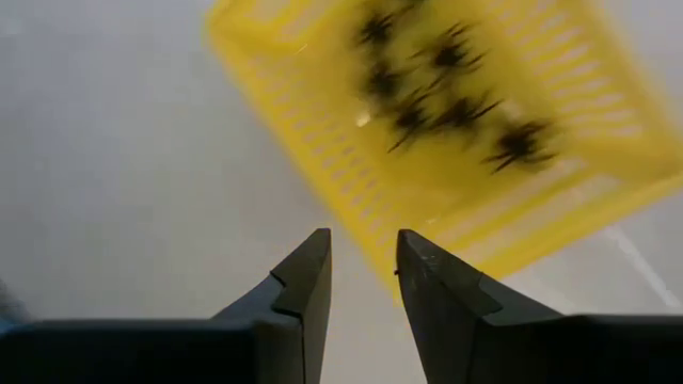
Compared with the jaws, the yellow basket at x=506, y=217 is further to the right in the image.
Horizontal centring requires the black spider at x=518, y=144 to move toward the left.
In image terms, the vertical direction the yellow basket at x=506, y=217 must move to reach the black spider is up.
